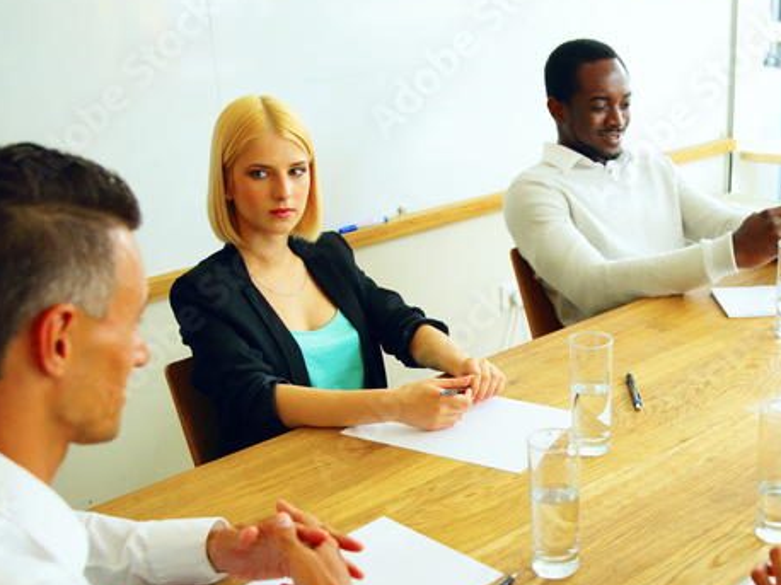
What's the camera depth reading for the man in white sweater at (624, 202), in m? A rough figure will do. Answer: 2.6 metres from the camera.
Estimate depth: the glass of water at (555, 502). I need it in m. A rough figure will do. Answer: Depth: 1.4 metres.
Between the spot at (62, 99) and the spot at (548, 480), what's closest to the camera? Answer: That would be the spot at (548, 480).
Tell me: the spot at (89, 258) or the blonde woman at (300, 304), which is nearer the camera? Answer: The spot at (89, 258) is nearer.
distance camera the spot at (69, 36)
I need it in m. A rough figure will do. Answer: 2.3 metres.
Between the blonde woman at (300, 304) and the glass of water at (555, 502), how far is it, in m? A rough figure will do. Answer: Around 0.8 metres, point to point.
